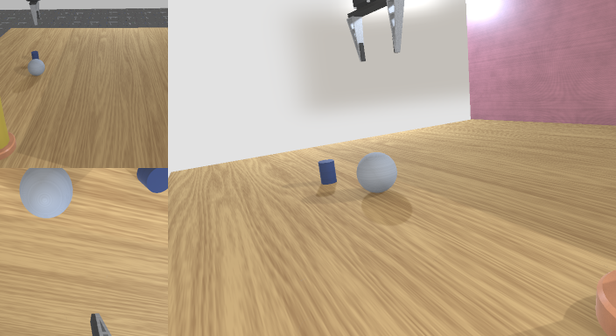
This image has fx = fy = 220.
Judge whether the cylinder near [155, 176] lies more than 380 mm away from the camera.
No.
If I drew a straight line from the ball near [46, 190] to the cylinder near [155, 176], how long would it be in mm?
About 128 mm, straight-line.
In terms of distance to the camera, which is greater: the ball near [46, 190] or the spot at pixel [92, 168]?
The spot at pixel [92, 168], by depth.
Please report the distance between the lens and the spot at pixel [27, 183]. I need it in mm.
About 249 mm from the camera.
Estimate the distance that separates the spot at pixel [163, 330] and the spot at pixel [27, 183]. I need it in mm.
Straight line: 415 mm.
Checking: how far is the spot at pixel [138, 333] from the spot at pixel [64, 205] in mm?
approx 353 mm
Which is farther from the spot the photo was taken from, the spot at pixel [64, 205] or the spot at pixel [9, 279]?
Farther: the spot at pixel [9, 279]
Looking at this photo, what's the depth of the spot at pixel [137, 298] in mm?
The camera is 436 mm from the spot at pixel [137, 298].
